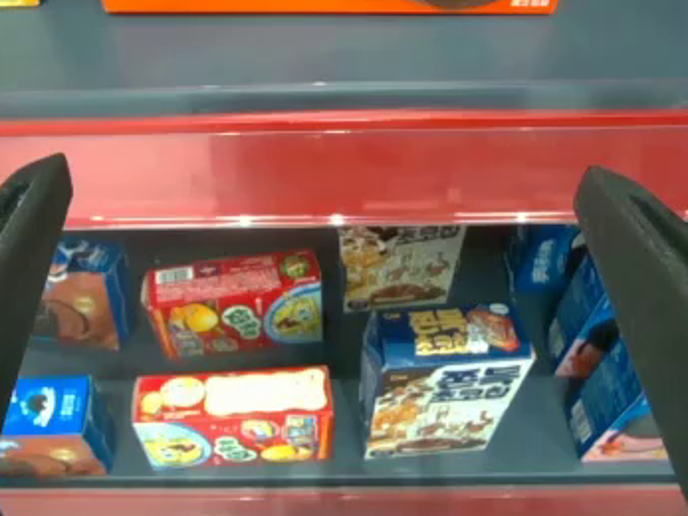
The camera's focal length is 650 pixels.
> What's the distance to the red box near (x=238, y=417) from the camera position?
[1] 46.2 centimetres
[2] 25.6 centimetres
1
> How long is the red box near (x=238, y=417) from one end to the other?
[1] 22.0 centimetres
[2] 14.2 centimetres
2
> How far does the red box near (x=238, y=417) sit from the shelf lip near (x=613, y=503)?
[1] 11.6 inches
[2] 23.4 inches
1
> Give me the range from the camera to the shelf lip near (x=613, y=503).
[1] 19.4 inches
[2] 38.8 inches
1
